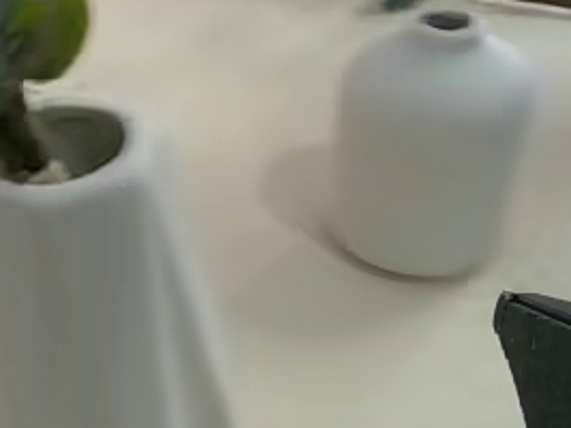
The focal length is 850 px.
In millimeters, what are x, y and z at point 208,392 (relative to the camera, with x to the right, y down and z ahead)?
(-19, 44, 206)

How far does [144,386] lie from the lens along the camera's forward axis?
0.579ft

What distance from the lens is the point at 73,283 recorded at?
16.0 cm

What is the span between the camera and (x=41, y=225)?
6.05 inches

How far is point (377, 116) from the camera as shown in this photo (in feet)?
1.04

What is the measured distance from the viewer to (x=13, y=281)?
0.16 metres

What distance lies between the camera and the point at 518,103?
1.029ft

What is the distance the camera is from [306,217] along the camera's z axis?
1.261ft

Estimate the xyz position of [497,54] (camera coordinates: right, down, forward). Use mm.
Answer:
(73, -56, 316)

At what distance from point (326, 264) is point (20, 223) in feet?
0.71

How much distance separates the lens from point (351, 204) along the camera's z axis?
1.111 feet

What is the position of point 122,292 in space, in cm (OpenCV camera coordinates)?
(-3.2, 1.6, 16.5)

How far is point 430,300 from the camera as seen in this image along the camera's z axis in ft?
1.12
